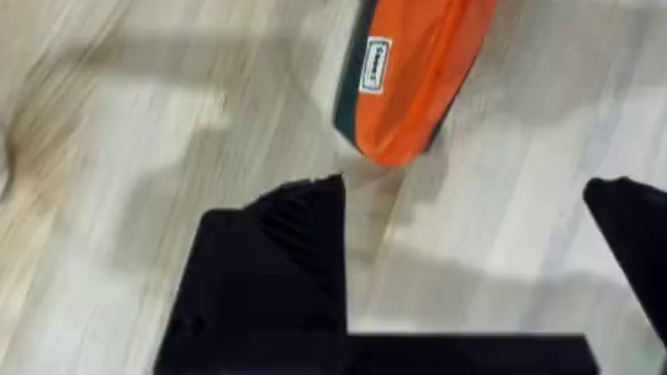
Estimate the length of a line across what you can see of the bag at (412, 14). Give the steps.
True span ≈ 9.5 cm
Endpoints: (362, 1), (485, 34)
Apparent span = sqrt((485 - 362)^2 + (34 - 1)^2) = 127 px
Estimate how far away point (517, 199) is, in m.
0.427
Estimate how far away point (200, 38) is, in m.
0.369
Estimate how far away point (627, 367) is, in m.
0.461
